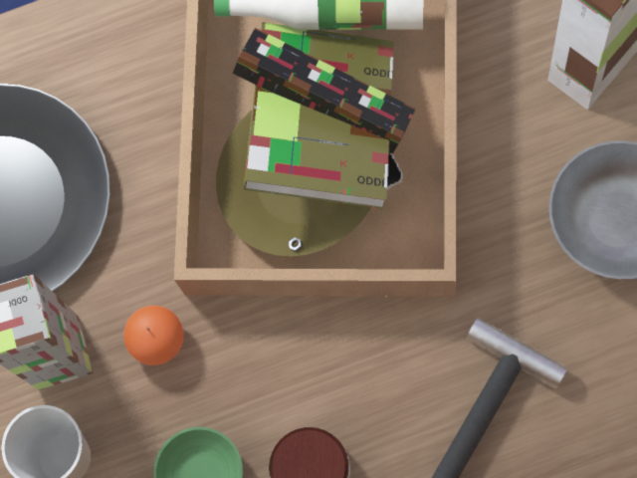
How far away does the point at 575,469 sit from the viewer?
165.9cm

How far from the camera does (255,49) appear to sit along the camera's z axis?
5.493 feet

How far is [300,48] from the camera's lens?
173.5cm

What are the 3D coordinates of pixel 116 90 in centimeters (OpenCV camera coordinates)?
(-23.3, -17.2, 181.0)

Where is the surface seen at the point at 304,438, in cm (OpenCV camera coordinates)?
(-1.5, 21.1, 165.4)

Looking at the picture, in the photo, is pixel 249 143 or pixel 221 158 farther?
pixel 221 158

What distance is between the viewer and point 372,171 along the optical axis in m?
1.657

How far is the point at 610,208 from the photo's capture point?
1725mm

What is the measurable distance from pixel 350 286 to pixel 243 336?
0.138 m

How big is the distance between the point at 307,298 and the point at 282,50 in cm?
27.4

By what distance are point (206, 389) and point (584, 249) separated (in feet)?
1.447

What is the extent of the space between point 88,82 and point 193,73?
6.16 inches

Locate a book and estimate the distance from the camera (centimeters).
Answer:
(316,138), 167.0 centimeters

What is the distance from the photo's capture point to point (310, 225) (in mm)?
1720

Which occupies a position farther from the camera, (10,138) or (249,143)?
(10,138)

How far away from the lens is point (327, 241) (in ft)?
5.551

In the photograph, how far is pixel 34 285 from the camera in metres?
1.549
